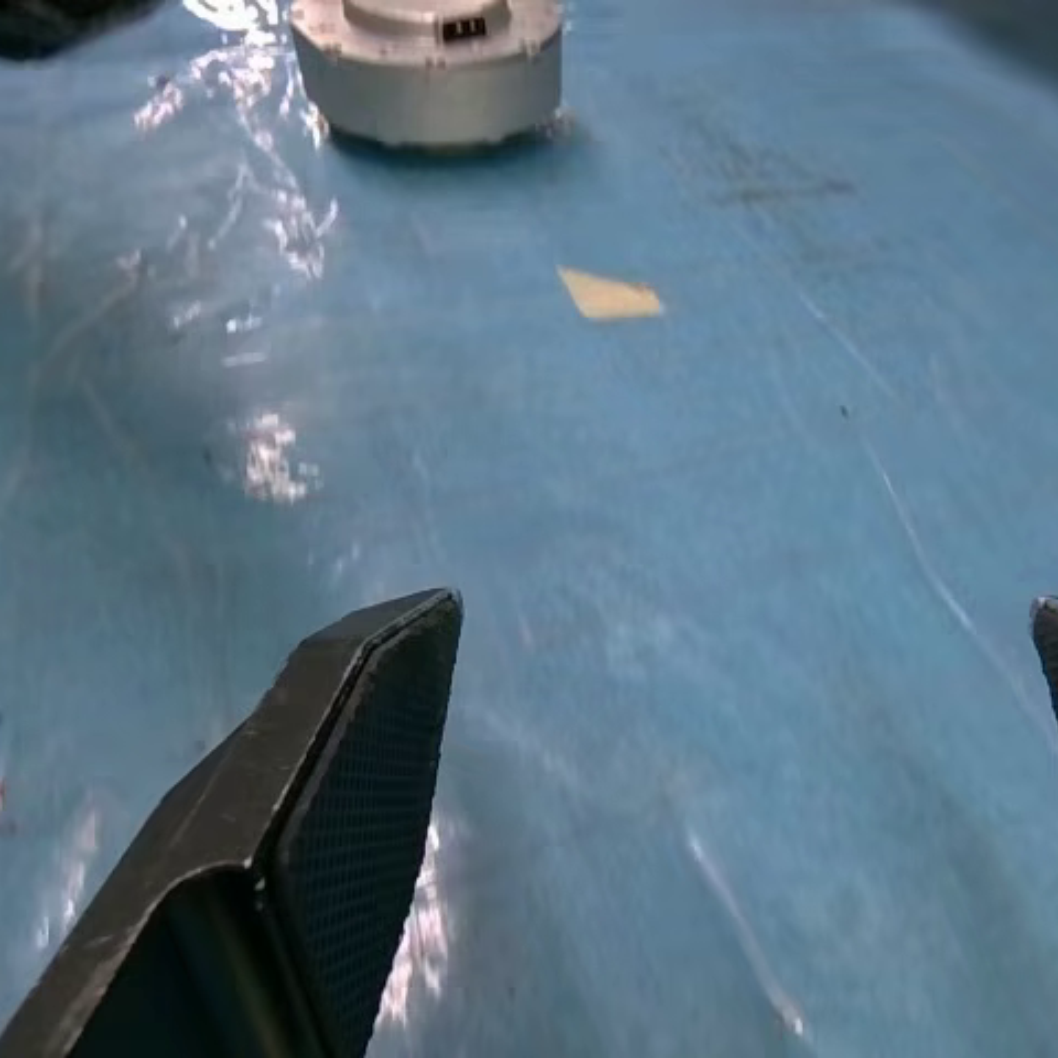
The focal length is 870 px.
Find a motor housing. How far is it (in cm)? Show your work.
Location: (433, 73)
Edges: (303, 74), (560, 74)
Apparent size = 560 − 303 = 257 px
Physical size ≈ 8.8 cm
Depth = focal length × physical size / apparent size = 870 × 8.8 / 257 = 29.8 cm
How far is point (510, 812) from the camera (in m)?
0.146
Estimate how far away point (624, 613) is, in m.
0.176
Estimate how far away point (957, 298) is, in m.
0.277
